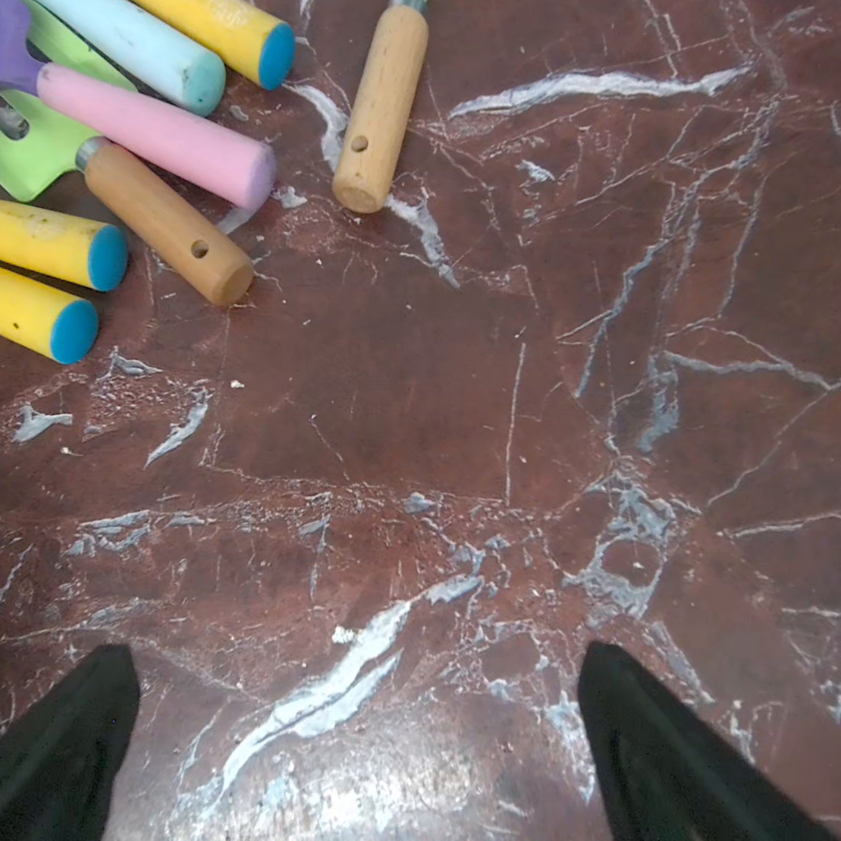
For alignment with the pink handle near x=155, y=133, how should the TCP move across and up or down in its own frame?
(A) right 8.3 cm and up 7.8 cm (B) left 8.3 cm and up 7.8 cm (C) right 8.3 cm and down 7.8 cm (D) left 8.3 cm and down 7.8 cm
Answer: (B)
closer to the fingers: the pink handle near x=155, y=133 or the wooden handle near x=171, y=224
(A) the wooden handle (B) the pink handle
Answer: (A)
